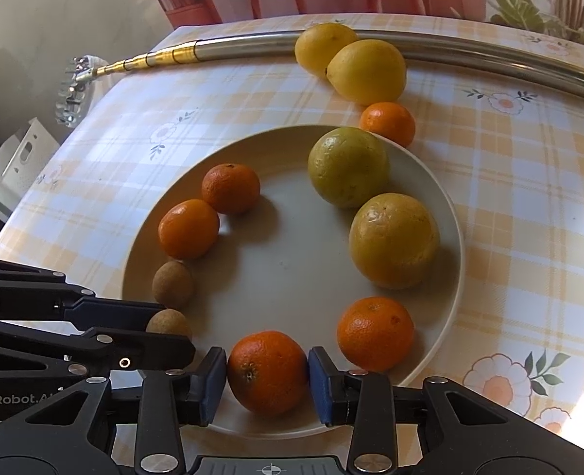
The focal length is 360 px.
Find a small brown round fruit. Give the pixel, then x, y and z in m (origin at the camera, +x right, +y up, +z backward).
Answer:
(167,321), at (-0.063, -0.042, -0.174)

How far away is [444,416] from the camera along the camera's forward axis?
68 millimetres

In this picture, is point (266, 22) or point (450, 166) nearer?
point (450, 166)

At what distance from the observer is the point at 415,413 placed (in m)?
0.08

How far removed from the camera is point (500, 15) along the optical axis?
1.711 ft

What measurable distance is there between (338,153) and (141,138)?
0.25m

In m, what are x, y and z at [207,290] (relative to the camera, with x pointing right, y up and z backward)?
(-0.052, -0.032, -0.216)

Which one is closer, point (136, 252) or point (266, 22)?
point (136, 252)

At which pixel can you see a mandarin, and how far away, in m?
(268,370), 0.131 m

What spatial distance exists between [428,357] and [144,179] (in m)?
0.28

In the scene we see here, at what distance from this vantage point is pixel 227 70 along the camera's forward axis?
0.39m

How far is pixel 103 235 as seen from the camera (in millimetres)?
284

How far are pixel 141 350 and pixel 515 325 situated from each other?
18.6 centimetres

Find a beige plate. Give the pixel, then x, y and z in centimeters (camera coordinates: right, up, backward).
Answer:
(439, 204), at (8.1, 1.9, -18.8)

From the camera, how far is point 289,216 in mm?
233

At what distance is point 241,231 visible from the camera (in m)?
0.24

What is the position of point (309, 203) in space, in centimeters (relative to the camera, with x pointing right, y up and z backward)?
(1.1, 2.2, -23.5)

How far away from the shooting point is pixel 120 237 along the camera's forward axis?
0.28 metres

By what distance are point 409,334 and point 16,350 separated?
0.531ft

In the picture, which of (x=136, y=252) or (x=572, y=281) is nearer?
(x=572, y=281)
